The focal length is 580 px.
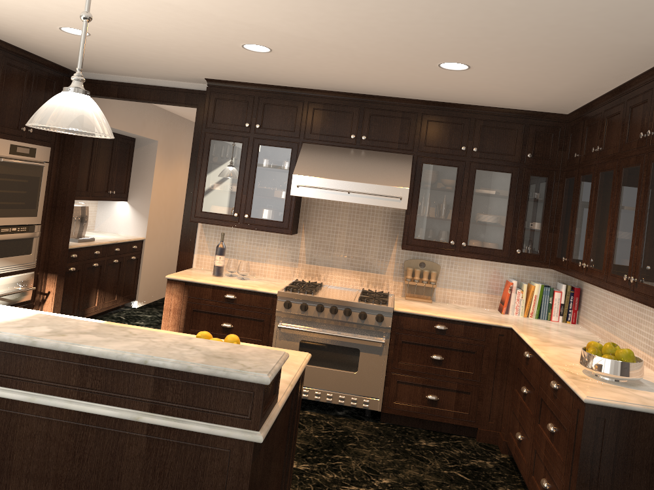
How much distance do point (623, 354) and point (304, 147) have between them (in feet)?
9.26

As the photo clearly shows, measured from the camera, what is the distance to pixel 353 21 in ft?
9.38

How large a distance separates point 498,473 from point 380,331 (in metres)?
1.24

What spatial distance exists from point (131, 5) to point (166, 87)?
7.42 ft

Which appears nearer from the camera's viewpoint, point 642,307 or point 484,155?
point 642,307

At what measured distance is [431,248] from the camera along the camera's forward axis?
477 centimetres

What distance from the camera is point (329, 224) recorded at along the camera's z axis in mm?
5161

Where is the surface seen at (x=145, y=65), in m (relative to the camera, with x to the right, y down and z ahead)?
(-1.49, -1.48, 4.63)

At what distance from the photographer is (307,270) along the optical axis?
5211mm

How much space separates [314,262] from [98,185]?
3064 mm

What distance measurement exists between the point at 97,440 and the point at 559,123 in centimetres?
405

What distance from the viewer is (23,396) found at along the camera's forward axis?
197 cm

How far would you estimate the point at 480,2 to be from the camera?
2390 millimetres

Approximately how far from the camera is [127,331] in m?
2.18

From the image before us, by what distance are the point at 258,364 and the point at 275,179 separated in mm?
3083

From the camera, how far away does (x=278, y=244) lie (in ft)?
17.2

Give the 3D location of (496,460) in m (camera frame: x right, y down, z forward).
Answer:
(1.19, 1.50, 4.21)

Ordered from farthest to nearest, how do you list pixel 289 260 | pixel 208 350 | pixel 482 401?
pixel 289 260 > pixel 482 401 > pixel 208 350

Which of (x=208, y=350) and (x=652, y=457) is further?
(x=652, y=457)

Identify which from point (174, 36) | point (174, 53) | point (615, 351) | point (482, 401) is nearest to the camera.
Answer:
point (615, 351)

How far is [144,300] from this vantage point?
7735mm

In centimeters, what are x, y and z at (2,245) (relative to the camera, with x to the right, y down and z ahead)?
(-267, 0, 477)

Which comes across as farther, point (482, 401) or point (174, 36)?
point (482, 401)
